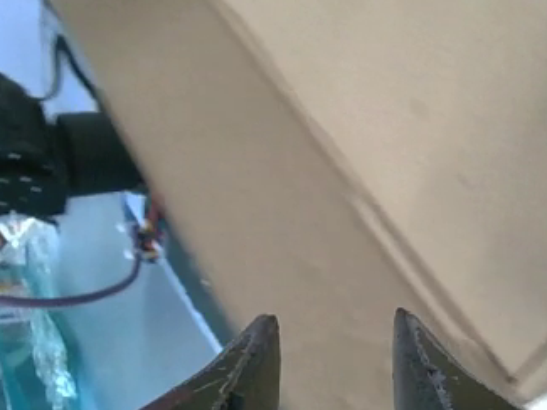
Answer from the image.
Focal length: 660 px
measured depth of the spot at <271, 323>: 13.5 centimeters
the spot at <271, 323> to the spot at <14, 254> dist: 101.3 centimeters
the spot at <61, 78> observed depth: 72.6 centimeters
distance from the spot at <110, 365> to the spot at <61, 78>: 31.4 centimeters
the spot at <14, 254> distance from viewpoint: 106.6 centimeters
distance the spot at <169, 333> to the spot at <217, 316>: 11.6 centimeters
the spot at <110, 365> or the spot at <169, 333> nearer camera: The spot at <169, 333>
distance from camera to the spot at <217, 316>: 46.1 centimeters
